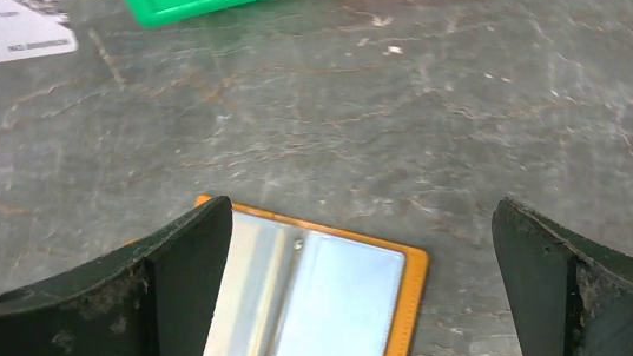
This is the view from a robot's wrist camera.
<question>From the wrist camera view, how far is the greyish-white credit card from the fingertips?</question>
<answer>40.1 cm</answer>
